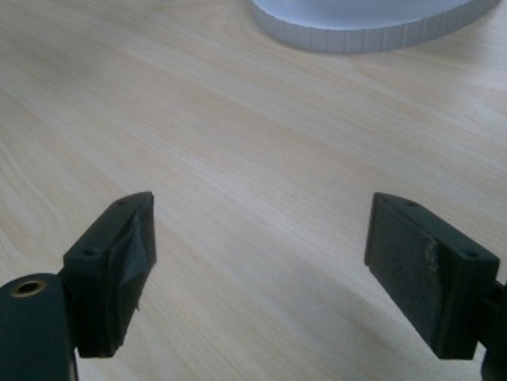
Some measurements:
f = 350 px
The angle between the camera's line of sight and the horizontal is 57 degrees.
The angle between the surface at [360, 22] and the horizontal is 3 degrees.
